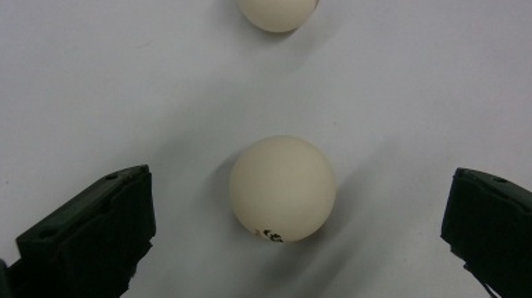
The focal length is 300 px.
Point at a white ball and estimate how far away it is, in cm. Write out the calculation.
Position in the image: (283, 177)
Opposite edges: (230, 189), (336, 189)
Size in pixels = 336 - 230 = 106 px
True size: about 3.8 cm
Distance = focal length * true size / size in pixels = 300 * 3.8 / 106 = 10.8 cm
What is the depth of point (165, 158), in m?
0.140
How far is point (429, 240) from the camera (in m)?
0.131
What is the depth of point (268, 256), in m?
0.130
